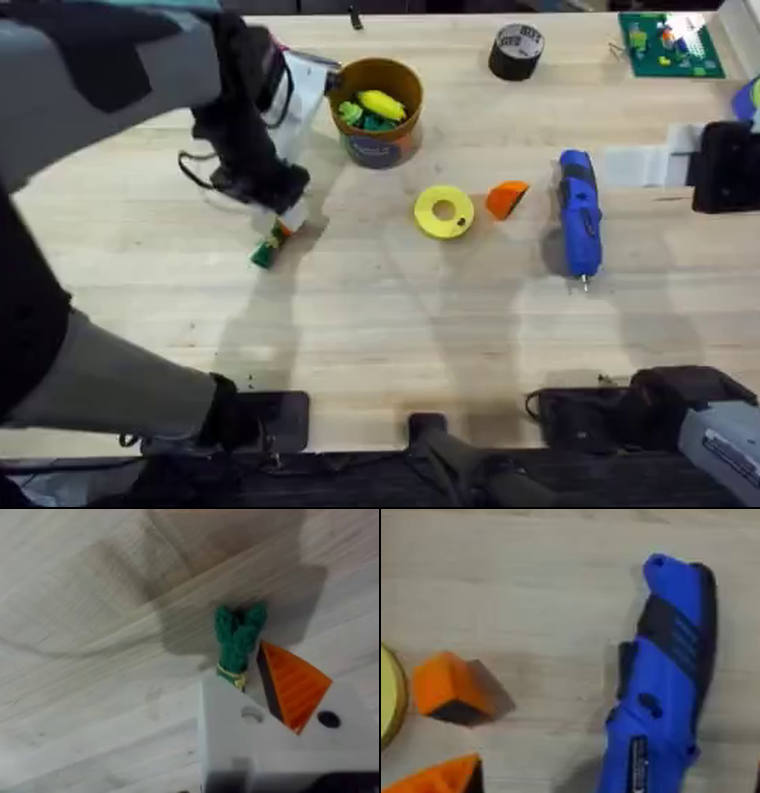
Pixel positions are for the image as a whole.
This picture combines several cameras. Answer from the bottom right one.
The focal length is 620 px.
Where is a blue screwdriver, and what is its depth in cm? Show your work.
Position in the image: (649, 741)
Endpoints: (605, 742), (695, 758)
Size in pixels = √((695 - 605)² + (758 - 742)²) = 91 px
True size ≈ 5.3 cm
Depth = focal length · true size / size in pixels = 620 · 5.3 / 91 = 36.1 cm
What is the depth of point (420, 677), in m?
0.32
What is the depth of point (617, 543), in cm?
39.6
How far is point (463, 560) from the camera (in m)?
0.40
